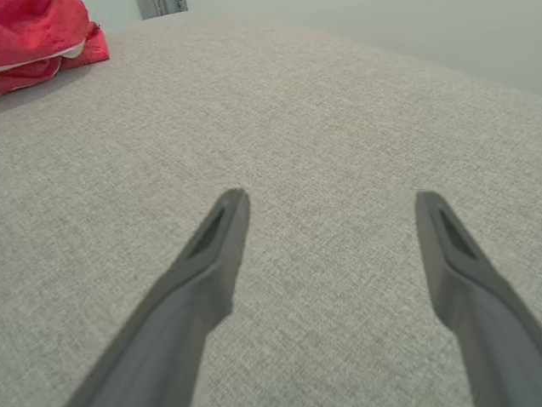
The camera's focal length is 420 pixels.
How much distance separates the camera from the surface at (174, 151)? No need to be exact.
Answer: ~10 inches.
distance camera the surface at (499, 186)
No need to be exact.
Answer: ~8 inches.
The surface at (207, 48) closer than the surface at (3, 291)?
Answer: No.
